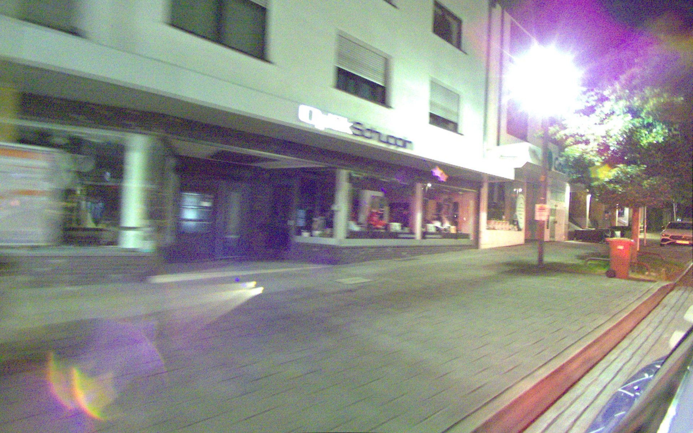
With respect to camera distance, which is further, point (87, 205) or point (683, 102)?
point (87, 205)

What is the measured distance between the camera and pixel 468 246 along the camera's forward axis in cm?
1362

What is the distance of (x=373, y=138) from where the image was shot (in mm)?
8439

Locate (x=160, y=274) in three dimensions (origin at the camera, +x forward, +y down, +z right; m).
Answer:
(6.56, 1.09, -3.33)

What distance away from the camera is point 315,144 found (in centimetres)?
882

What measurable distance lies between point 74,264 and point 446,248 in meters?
10.6

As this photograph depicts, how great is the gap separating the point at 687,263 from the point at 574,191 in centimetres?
1350

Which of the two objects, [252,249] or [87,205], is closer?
[252,249]

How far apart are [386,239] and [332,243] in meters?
1.92

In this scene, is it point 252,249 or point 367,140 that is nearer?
point 367,140

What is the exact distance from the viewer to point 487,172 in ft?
39.6

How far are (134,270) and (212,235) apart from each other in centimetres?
329

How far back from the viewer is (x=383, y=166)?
10.5 meters

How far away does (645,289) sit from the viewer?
675 centimetres

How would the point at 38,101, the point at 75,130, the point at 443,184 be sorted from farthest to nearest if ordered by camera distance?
the point at 443,184, the point at 75,130, the point at 38,101

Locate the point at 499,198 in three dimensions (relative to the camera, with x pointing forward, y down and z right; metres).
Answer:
(16.70, -0.61, 7.34)

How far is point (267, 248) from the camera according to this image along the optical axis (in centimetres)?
1287

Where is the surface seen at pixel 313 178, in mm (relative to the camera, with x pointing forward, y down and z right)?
(14649, -1341, -1155)

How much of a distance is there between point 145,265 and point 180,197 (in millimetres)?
3001

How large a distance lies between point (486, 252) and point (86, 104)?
11789mm

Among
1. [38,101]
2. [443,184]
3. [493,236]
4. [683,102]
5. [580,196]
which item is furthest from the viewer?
[580,196]

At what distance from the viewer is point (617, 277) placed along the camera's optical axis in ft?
26.4

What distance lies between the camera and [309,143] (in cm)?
866
